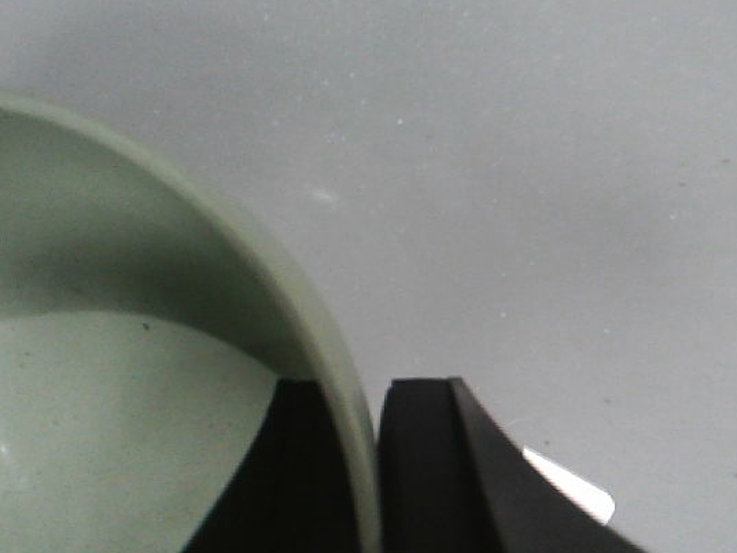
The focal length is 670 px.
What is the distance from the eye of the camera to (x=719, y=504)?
0.599 ft

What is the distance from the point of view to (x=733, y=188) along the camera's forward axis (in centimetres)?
17.9

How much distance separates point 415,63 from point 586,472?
0.396 ft

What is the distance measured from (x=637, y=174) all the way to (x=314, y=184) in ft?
0.29

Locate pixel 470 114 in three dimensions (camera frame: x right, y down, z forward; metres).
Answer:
(0.028, -0.045, 0.186)

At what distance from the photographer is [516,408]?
18.7 cm

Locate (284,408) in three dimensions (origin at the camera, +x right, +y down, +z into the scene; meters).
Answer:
(-0.013, 0.020, 0.103)

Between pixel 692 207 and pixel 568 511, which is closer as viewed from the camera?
pixel 568 511

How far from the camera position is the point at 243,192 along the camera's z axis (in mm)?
194

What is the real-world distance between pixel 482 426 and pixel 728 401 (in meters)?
0.11

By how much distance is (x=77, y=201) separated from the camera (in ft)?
0.46

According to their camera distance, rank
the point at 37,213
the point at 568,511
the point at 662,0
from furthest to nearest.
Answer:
the point at 662,0 > the point at 37,213 > the point at 568,511

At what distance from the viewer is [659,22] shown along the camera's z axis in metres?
0.18

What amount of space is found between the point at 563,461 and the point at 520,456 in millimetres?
105

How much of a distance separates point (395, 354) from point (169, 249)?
0.07 meters

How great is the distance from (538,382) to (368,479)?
4.17 inches

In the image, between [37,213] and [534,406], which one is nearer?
[37,213]

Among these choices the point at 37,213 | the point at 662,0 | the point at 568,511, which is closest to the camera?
the point at 568,511

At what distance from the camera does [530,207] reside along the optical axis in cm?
18.4

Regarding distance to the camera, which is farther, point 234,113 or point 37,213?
point 234,113

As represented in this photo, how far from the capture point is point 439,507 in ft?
0.28

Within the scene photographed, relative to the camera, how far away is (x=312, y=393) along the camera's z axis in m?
0.11

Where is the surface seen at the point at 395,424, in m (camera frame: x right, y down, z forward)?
(0.004, 0.022, 0.101)
